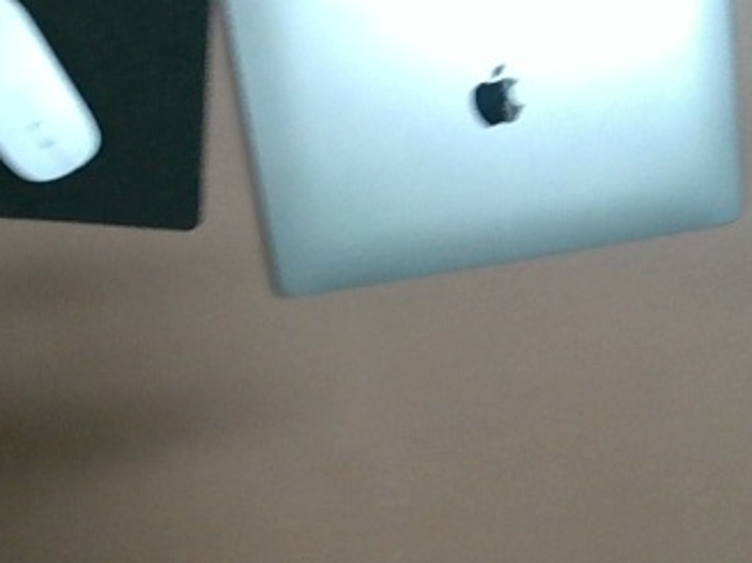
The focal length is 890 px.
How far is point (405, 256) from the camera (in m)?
0.572
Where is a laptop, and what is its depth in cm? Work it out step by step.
Pixel: (486, 90)
Opposite edges: (245, 129), (733, 50)
Apparent size = √((733 − 245)² + (129 − 50)²) = 494 px
Actual size ≈ 30.7 cm
Depth = focal length × actual size ÷ apparent size = 890 × 30.7 ÷ 494 = 55.3 cm
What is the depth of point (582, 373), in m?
0.600
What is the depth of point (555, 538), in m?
0.628
